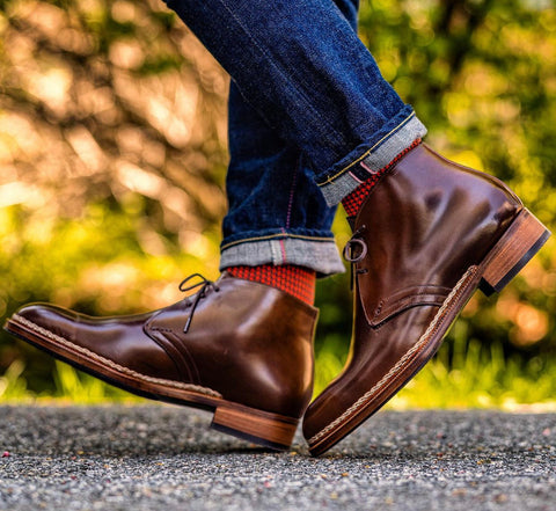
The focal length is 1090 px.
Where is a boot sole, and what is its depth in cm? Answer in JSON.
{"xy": [441, 322], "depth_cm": 97.3}
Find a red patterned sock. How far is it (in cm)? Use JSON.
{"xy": [280, 278], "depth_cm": 108.1}
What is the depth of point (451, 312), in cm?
97.8
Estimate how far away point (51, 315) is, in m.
1.069
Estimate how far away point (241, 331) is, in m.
1.063
